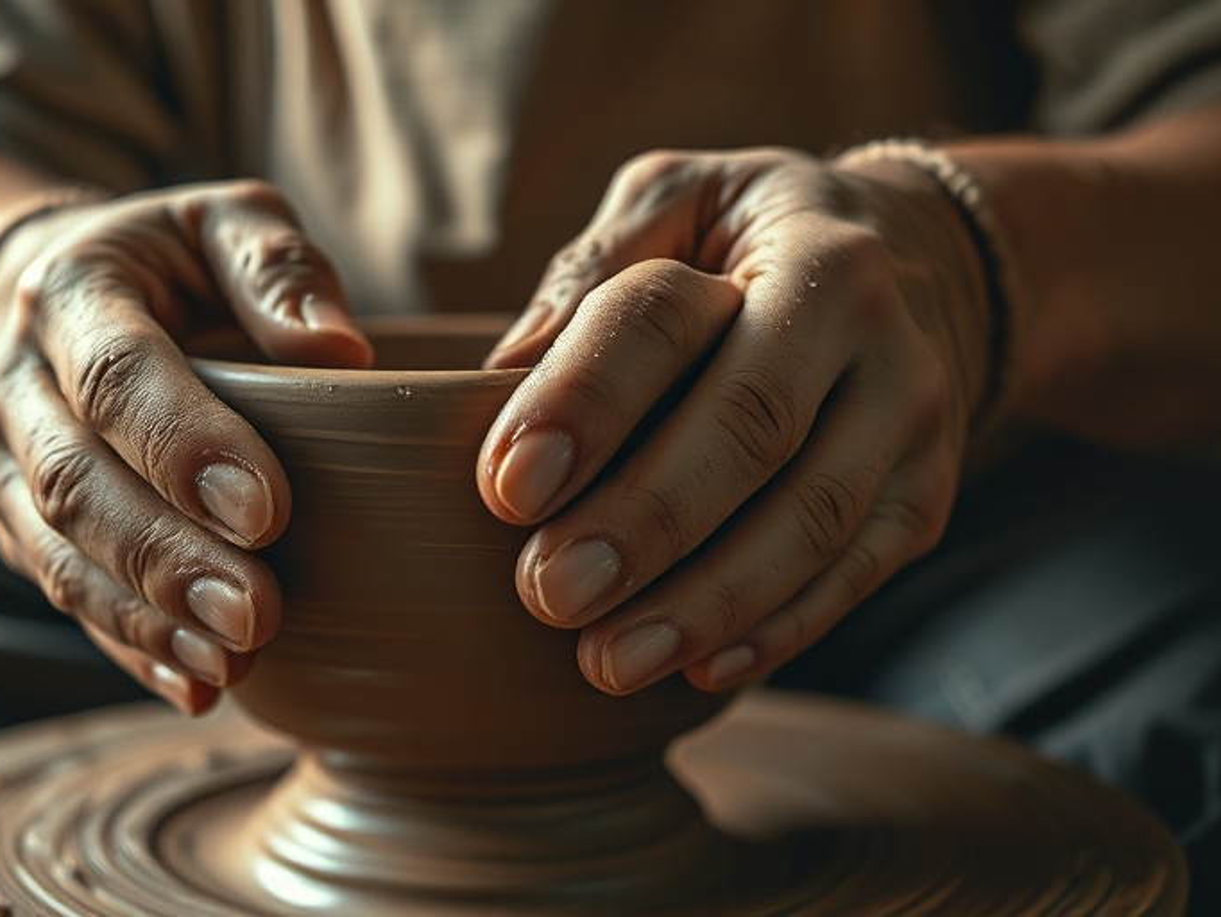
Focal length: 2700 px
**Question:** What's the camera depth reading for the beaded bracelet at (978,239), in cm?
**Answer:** 60.2 cm

